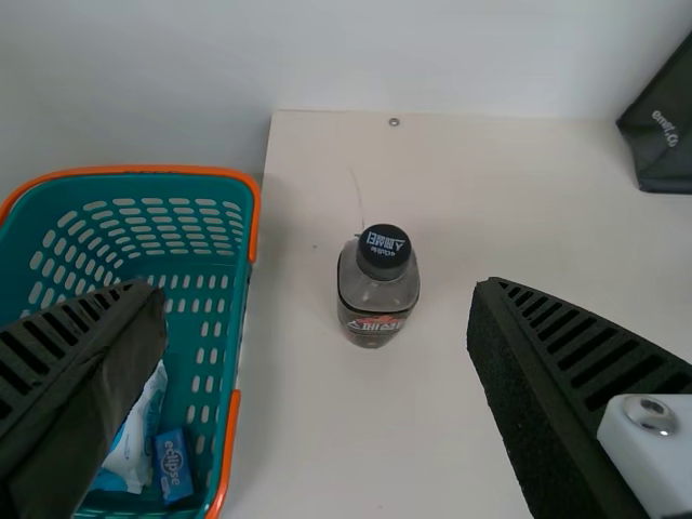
By how much does the camera's distance to the point at 595,35 exceed its distance to the point at 313,407 (cm)? Roughly is fine. Reply in plain English.
Approximately 7 cm.

Find the distance between the point at 456,64 and the camera. [cm] Roughly is fine. Reply in plain English.
Its depth is about 52 cm.

Tell me how far it is between the point at 313,407 and the point at 595,35. [cm] Roughly is fine. Reply in plain English.
Close to 51 cm.

i need the depth for the point at 39,117
[cm] Roughly is fine. Reply in plain English.
Its depth is about 59 cm.

How much distance separates the camera from the point at 261,258 (cm)? Roughly is fine. Reply in plain English.
The depth is 48 cm.

